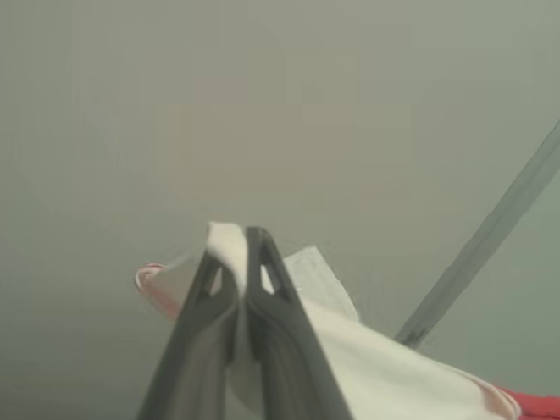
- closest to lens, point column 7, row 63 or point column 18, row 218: point column 7, row 63
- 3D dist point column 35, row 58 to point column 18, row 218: 19 cm
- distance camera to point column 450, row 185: 67 cm
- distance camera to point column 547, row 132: 69 cm
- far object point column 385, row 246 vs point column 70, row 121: point column 385, row 246
